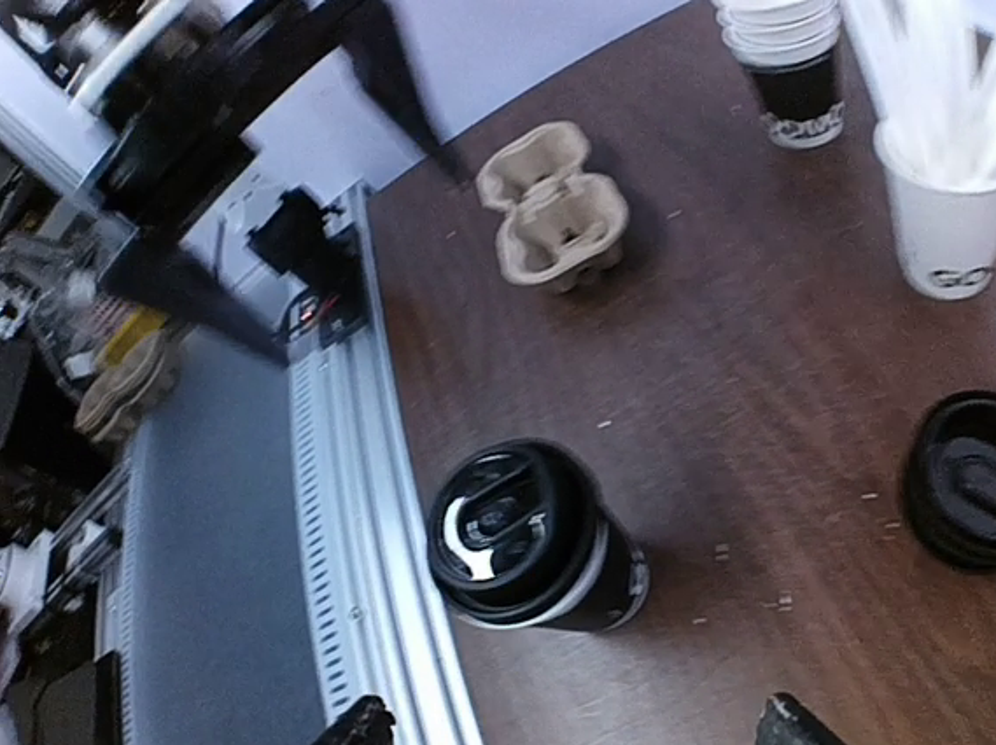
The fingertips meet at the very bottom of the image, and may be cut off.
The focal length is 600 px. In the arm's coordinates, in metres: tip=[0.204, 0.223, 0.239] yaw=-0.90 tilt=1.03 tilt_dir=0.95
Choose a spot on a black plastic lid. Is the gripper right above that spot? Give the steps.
Black plastic lid: at (986, 481)
Spot straight below the gripper: (760, 727)
Error right in the image ≈ 0.139 m
Error up in the image ≈ 0.098 m
Image right, in the arm's axes = (cos(yaw), sin(yaw)) = (cos(-0.90), sin(-0.90)) = (0.622, -0.783)
Image up, in the arm's axes = (-sin(yaw), cos(yaw)) = (0.783, 0.622)
Move = error right × image right + error up × image up = 0.139 × (0.622, -0.783) + 0.098 × (0.783, 0.622) = (0.163, -0.048) m
Target = tip + move = (0.204, 0.223) + (0.163, -0.048) = (0.367, 0.175) m
Length of the move = √(0.163² + (-0.048)²) = 0.170 m
Lined up (within 0.02 m)? 0.170 ≥ 0.02, so no
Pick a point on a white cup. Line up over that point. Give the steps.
White cup: at (951, 228)
Spot straight below the gripper: (760, 727)
Error right in the image ≈ 0.164 m
Error up in the image ≈ 0.227 m
Image right, in the arm's axes = (cos(yaw), sin(yaw)) = (cos(-0.90), sin(-0.90)) = (0.622, -0.783)
Image up, in the arm's axes = (-sin(yaw), cos(yaw)) = (0.783, 0.622)
Move = error right × image right + error up × image up = 0.164 × (0.622, -0.783) + 0.227 × (0.783, 0.622) = (0.280, 0.013) m
Target = tip + move = (0.204, 0.223) + (0.280, 0.013) = (0.484, 0.236) m
Length of the move = √(0.280² + 0.013²) = 0.280 m
Already lined up (within 0.02 m)? 0.280 ≥ 0.02, so no
